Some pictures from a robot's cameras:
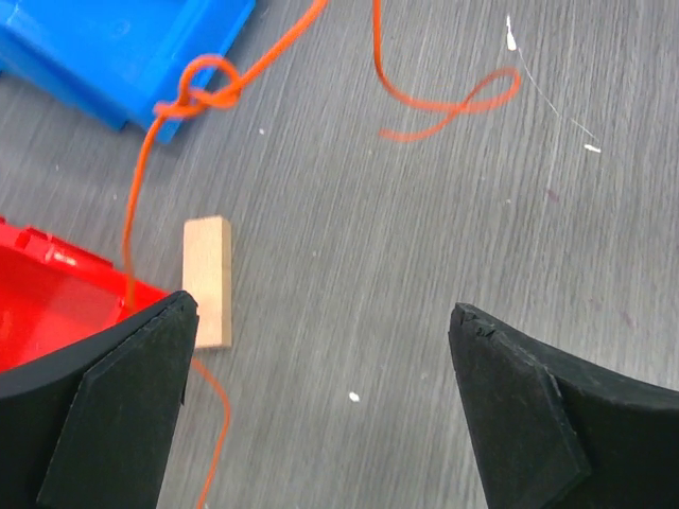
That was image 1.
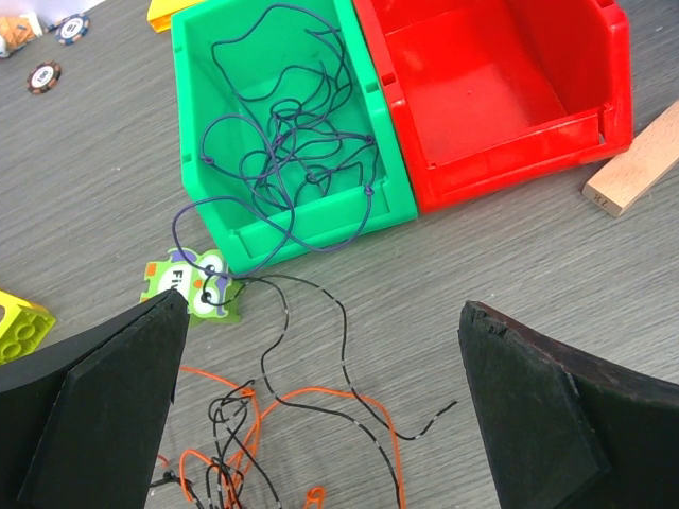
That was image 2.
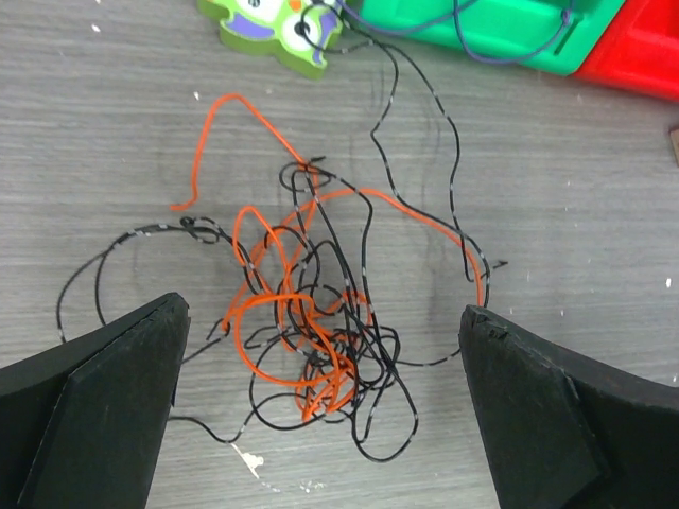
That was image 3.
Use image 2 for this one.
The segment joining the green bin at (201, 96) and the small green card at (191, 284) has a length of 12.4 cm.
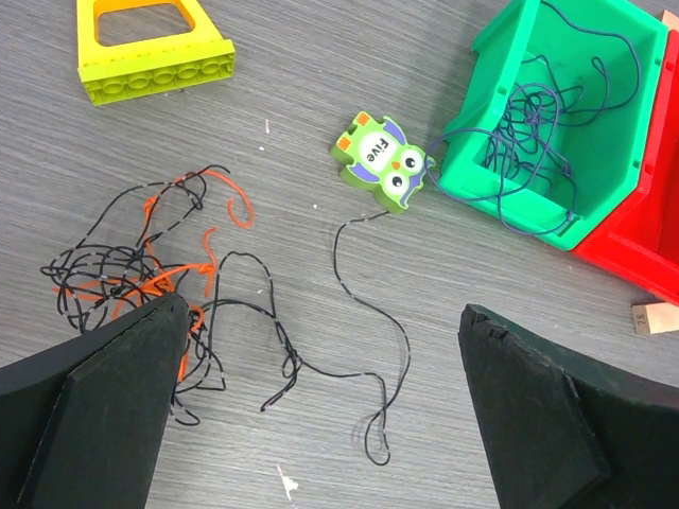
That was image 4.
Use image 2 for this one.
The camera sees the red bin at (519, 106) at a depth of 30.6 cm.
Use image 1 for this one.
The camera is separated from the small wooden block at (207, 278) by 25.7 cm.
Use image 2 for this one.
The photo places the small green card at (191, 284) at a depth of 30.4 cm.
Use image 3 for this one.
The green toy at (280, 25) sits 22.0 cm from the camera.
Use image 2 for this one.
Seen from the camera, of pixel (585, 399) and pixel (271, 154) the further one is pixel (271, 154).
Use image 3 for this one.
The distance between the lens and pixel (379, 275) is 25.1 cm.
